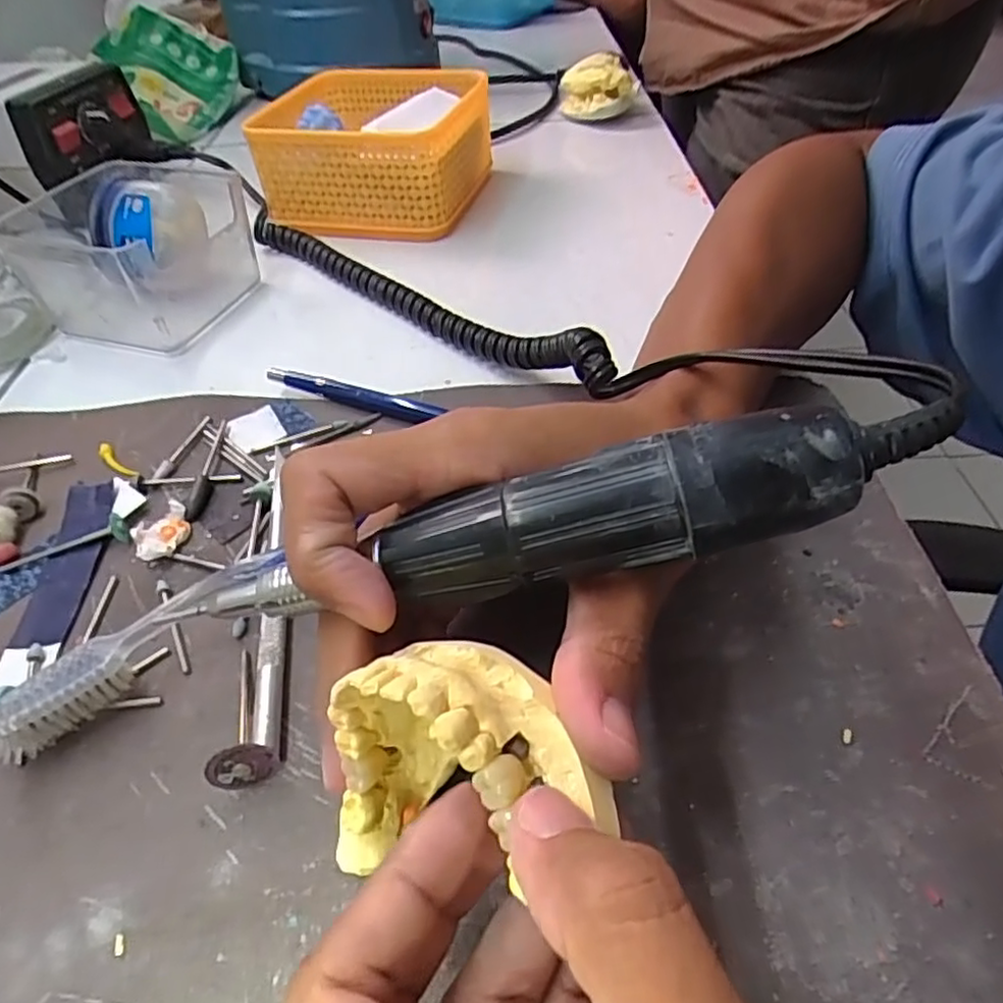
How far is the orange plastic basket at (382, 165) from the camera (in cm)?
45.6
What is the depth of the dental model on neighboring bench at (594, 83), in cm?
56.2
